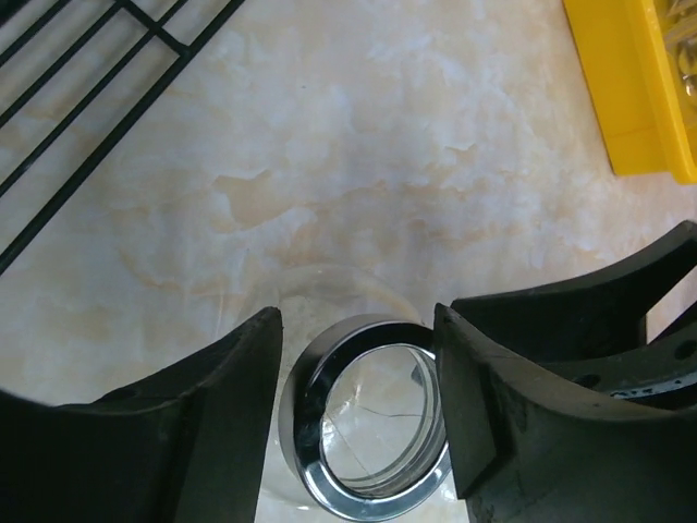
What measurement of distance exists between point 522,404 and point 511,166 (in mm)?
273

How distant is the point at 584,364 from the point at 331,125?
0.580 feet

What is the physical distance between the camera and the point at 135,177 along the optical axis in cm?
20.1

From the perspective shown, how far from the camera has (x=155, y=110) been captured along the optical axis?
205 mm

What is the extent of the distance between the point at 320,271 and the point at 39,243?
0.13 metres

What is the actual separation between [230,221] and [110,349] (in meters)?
0.08

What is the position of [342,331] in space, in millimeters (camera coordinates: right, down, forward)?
(-4, 24, 146)

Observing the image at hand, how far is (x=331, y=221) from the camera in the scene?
9.69 inches

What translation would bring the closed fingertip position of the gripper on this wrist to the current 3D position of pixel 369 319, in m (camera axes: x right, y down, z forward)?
(0.005, 0.001, 0.002)

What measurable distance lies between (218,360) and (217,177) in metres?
0.14

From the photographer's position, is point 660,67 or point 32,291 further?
point 660,67

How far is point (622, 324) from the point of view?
0.654 ft

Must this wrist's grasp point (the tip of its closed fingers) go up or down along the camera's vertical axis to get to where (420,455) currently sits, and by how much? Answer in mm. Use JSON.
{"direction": "down", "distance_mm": 52}

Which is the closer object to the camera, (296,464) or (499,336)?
(296,464)

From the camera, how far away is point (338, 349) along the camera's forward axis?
13.8cm

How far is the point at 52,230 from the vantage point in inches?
7.34

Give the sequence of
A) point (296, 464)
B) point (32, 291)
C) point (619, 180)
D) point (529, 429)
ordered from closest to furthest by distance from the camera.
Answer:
point (529, 429), point (296, 464), point (32, 291), point (619, 180)

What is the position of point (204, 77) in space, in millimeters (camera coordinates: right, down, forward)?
(-76, -93, 214)

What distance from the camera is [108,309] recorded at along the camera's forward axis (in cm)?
19.6

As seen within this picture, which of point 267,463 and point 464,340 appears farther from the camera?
point 267,463

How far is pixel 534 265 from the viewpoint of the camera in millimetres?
320

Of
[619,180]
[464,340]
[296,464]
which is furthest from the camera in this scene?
[619,180]

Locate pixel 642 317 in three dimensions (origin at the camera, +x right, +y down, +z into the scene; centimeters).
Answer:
(13.4, 2.6, 19.6)

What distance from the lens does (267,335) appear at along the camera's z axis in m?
0.12

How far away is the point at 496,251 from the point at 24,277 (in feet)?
0.90

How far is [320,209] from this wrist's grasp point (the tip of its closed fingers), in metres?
0.11

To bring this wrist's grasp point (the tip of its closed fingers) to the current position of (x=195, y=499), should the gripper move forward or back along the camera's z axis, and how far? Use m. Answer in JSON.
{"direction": "back", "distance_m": 0.076}
